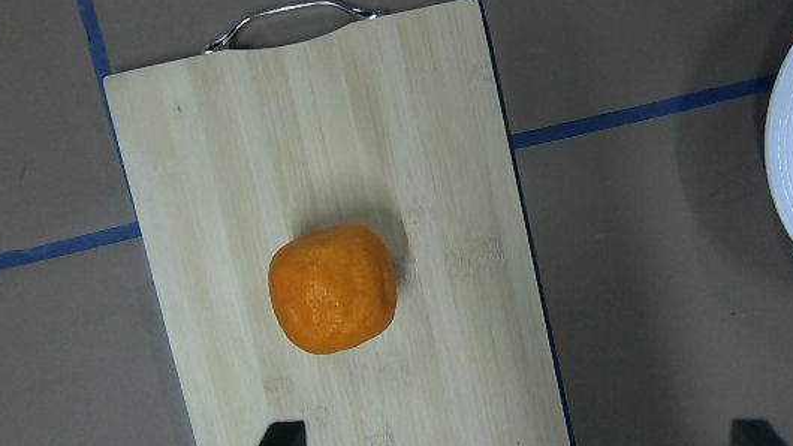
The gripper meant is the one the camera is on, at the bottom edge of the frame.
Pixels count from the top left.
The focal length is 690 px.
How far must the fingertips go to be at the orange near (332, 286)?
23.6 cm
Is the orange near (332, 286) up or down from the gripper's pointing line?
down
